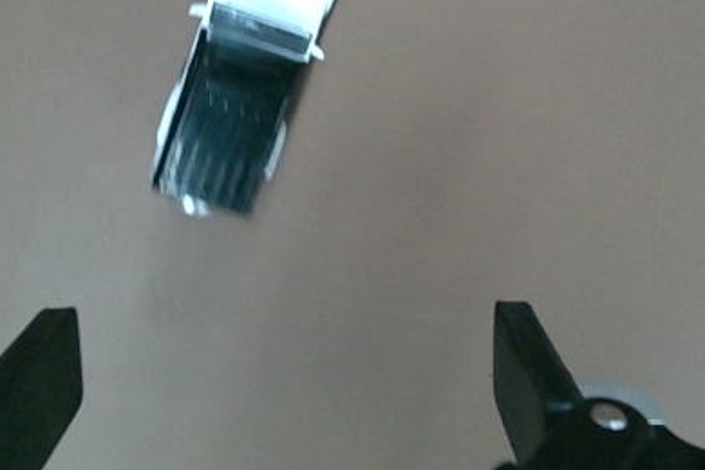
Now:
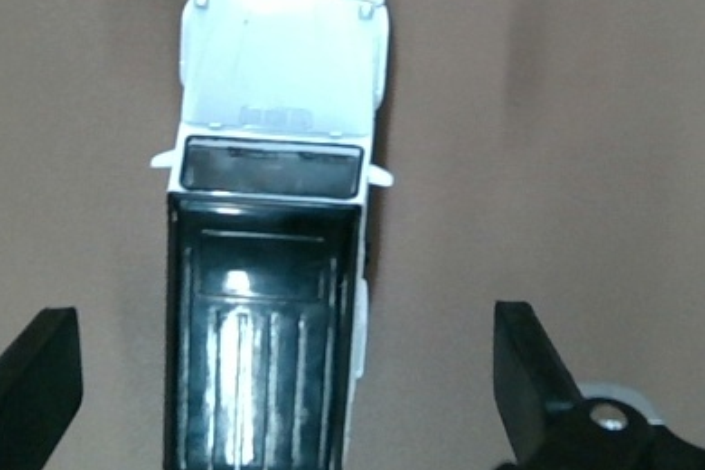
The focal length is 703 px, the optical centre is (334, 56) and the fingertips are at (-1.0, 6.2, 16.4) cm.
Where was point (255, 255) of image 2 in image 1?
[244, 72]
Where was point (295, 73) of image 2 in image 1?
out of view
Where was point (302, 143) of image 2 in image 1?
[279, 24]
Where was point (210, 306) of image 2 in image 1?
[208, 96]
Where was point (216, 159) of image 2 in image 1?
[229, 19]
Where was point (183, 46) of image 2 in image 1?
out of view
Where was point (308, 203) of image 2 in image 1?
[276, 50]
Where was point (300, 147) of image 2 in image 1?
[277, 25]
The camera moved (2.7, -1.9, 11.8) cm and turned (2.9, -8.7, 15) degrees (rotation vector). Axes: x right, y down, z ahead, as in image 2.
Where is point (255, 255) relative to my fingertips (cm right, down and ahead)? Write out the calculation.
Match in image 1: (244, 72)
Lens distortion: small
Without the rotation = (244, 72) rotated by (-2.9, 8.7, -15) degrees = (362, 116)
Disparity in y = 116 - 255 = -139 px
Pixels from centre = 116 - 56 = 60 px
Depth = (focal length · move down - pixels from centre · move ahead) / disparity = (703 · (-1.9) - 60 · 11.8) / (-139) = (-1335.7 - 708) / (-139) = -2043.7 / (-139) = 14.7 cm
Right of the camera = (x - centre x) · depth / focal length = (255 - 334) · 14.7 / 703 = -1.7 cm
Down from the camera = (y - centre y) · depth / focal length = (255 - 56) · 14.7 / 703 = 4.2 cm
Offset = (right, down, depth) - fingertips = (-1.7, 4.2, 14.7) - (-1.0, 6.2, 16.4) = (-0.7, -2.0, -1.7) cm
Between the fingers? no
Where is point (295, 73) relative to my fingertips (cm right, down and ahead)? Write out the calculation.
Match in image 1: out of view, so can't triangulate
Estimated depth ≈ 16.5 cm
Right of the camera = (x - centre x) · depth / focal length = (295 - 334) · 16.5 / 703 = -0.9 cm
Down from the camera = (y - centre y) · depth / focal length = (73 - 56) · 16.5 / 703 = 0.4 cm
Offset = (right, down, depth) - fingertips = (-0.9, 0.4, 16.5) - (-1.0, 6.2, 16.4) = (0.1, -5.8, 0.1) cm
Between the fingers? no
